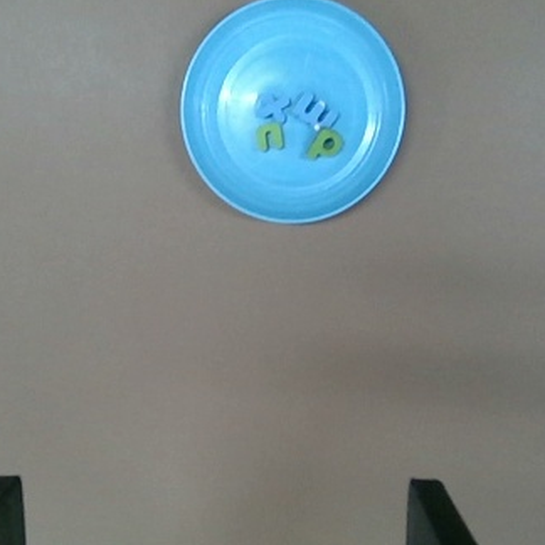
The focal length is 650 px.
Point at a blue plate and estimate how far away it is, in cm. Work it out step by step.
Pixel: (293, 86)
Edge pixels: (182, 109), (404, 109)
Size in the image = 404 - 182 = 222 px
Physical size ≈ 19.8 cm
Depth = focal length * physical size / size in the image = 650 * 19.8 / 222 = 58.0 cm
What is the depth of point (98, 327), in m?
0.647
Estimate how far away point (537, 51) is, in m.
0.588
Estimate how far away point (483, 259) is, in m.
0.624
